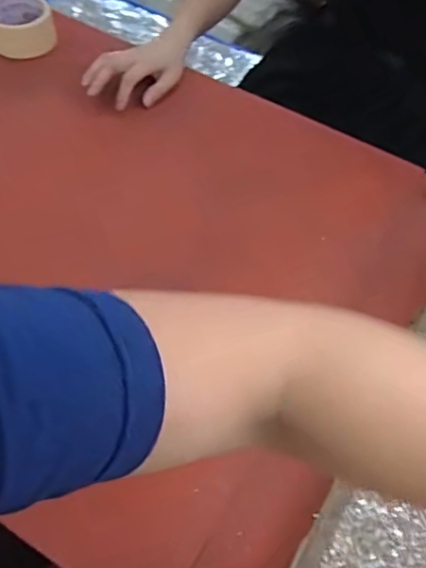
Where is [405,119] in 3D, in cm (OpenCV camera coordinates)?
(33.0, -28.2, 98.0)

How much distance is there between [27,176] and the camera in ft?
2.696

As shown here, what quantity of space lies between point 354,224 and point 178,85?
0.316 metres

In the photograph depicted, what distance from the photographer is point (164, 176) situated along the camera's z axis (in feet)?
2.836

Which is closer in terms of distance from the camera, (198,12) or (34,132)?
(34,132)

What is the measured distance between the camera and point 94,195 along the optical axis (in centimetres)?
86.9

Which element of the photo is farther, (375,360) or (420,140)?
(420,140)

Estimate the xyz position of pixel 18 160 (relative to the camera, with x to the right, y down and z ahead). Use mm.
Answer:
(-260, -168, 812)

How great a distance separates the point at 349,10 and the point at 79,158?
62.8 cm

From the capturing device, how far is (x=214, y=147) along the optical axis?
0.862 metres

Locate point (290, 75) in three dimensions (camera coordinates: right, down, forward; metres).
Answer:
(0.136, -0.369, 1.018)

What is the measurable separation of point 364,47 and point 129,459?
2.919 feet

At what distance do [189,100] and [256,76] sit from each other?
282mm

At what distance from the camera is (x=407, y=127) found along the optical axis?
983 mm

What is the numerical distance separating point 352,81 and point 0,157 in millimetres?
577

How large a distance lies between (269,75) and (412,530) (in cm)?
79.4

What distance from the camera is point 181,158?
2.830 ft

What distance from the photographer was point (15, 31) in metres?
0.865

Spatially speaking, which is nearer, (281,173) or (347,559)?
(347,559)

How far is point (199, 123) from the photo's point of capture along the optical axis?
850 millimetres

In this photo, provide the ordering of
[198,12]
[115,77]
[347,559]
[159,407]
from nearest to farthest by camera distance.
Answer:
[159,407] < [347,559] < [115,77] < [198,12]

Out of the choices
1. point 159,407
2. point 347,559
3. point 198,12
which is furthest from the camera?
point 198,12

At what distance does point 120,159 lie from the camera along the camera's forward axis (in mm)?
853
